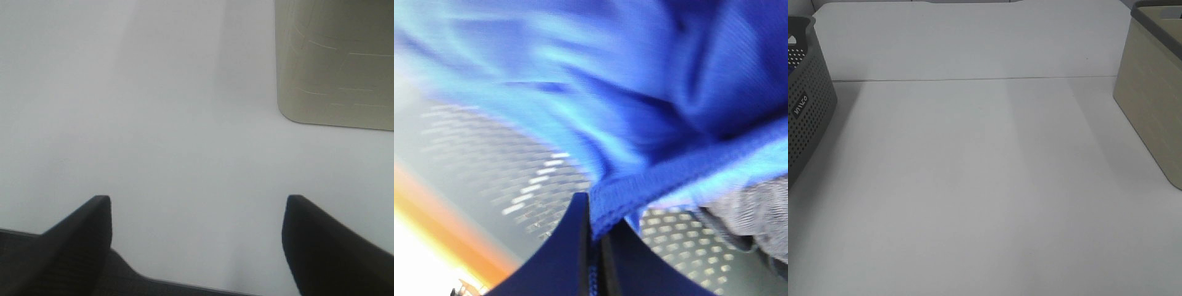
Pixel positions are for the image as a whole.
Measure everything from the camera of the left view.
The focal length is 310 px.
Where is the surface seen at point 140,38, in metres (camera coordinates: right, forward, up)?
(-0.089, 0.489, 0.156)

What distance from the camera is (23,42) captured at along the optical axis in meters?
0.49

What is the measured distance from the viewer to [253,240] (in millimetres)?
316

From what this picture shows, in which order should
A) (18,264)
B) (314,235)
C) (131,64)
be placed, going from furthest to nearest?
(131,64), (314,235), (18,264)

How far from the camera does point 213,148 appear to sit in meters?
0.38

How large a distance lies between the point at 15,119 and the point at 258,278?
0.35 metres

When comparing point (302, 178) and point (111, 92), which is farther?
point (111, 92)

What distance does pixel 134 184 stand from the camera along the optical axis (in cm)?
35.1

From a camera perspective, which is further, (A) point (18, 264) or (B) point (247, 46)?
(B) point (247, 46)

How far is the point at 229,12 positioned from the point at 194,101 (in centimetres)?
20.4

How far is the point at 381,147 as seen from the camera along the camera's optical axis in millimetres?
376

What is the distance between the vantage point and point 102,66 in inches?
17.93

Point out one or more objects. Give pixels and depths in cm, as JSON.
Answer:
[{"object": "beige basket", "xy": [335, 62], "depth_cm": 30.2}]

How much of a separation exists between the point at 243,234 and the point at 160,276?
9.3 cm

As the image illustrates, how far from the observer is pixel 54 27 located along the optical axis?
0.51 metres

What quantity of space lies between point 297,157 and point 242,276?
0.15 metres

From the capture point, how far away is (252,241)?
12.42 inches

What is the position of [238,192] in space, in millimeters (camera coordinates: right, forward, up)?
(46, 345, -62)
